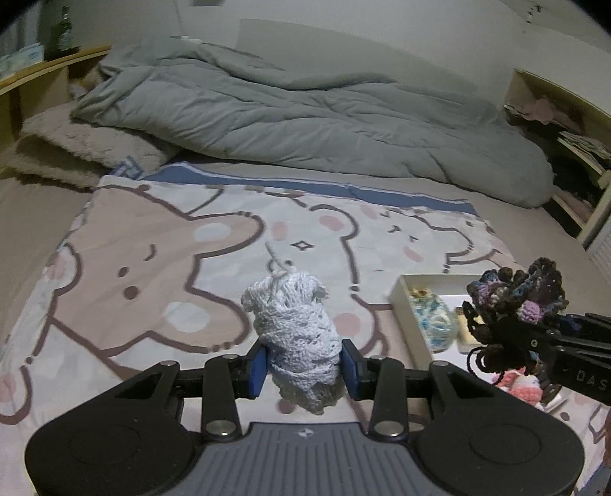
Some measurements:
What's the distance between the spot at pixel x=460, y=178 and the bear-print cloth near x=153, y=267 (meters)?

0.949 meters

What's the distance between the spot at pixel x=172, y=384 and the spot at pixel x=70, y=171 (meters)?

0.707 meters

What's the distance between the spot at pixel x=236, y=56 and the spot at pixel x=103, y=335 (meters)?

0.994 meters

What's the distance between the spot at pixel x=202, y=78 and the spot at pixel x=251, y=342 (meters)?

0.761 meters

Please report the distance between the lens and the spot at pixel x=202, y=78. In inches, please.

25.2 inches

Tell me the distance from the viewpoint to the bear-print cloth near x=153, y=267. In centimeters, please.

39.0 centimeters

